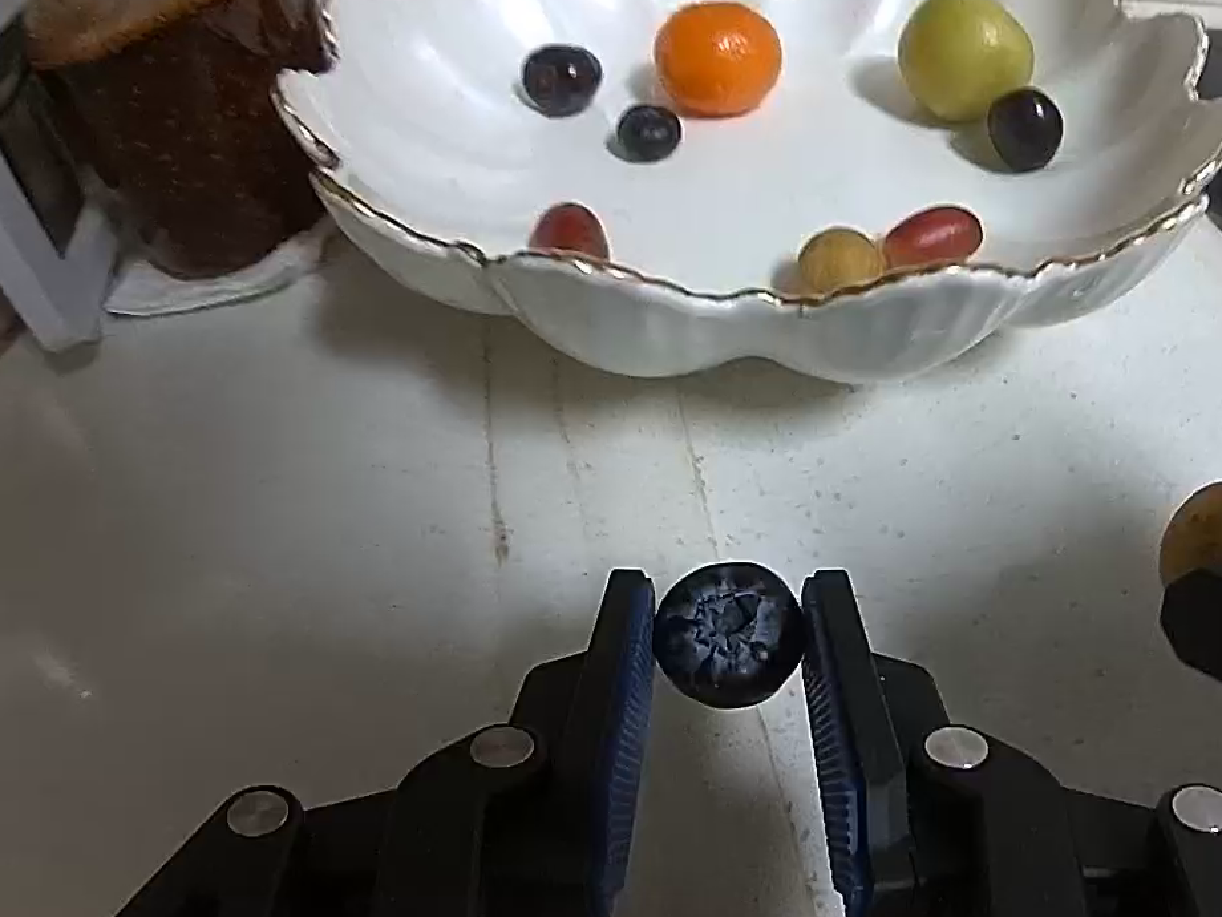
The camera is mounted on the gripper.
* **the dark blueberry at x=732, y=631 aperture needed:** 2.2 cm
* **the white scalloped bowl at x=421, y=133 to the dark blueberry at x=732, y=631 dist:** 19.9 cm
* **closest to lens, the dark blueberry at x=732, y=631 or the white scalloped bowl:** the dark blueberry
